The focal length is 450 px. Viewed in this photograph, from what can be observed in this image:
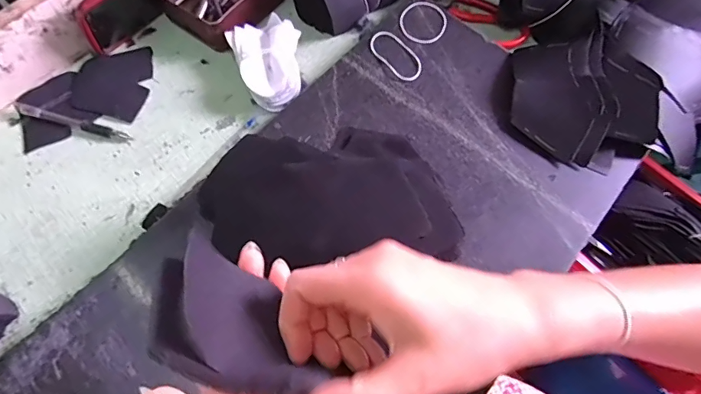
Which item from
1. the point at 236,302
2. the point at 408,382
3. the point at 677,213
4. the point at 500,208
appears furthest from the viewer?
the point at 677,213

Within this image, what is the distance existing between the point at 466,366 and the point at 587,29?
0.43 m

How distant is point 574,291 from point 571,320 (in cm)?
1.7

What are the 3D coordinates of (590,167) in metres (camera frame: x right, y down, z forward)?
(0.231, -0.029, 0.444)

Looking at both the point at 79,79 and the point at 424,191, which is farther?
the point at 79,79

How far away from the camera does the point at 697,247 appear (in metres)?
0.65

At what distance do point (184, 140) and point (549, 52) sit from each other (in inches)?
15.64

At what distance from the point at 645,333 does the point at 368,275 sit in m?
0.16

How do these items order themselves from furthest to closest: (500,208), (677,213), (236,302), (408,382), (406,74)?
(677,213) → (406,74) → (500,208) → (236,302) → (408,382)

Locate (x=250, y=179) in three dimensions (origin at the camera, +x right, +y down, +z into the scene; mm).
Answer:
(-77, -14, 344)

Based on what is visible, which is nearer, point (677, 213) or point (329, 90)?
point (329, 90)

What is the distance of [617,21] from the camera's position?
49.9 centimetres

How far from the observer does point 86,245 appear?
41.0 cm

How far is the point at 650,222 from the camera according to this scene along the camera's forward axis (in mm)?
674

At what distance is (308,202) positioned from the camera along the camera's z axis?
1.102 ft

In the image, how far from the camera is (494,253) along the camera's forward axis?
1.333ft

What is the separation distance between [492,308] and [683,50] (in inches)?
17.55

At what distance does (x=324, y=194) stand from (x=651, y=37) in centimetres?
41.4

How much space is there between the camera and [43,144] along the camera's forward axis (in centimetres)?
44.8

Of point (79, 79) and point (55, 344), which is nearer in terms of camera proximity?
point (55, 344)

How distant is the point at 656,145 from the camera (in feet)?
1.47

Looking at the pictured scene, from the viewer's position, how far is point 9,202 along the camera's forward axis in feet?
1.39

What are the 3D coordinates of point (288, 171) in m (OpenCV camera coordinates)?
(-0.048, -0.020, 0.345)
